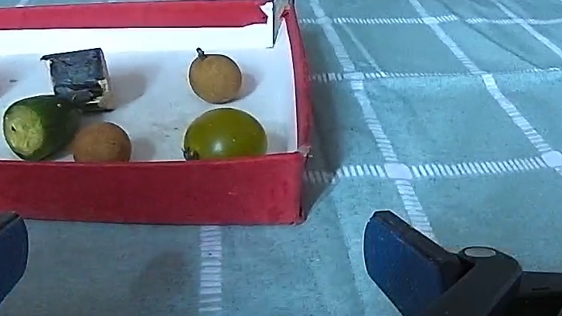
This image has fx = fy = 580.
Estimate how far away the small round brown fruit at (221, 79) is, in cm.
32.2
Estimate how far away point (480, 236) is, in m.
0.214
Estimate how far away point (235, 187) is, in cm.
22.0
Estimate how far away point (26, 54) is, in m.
0.398
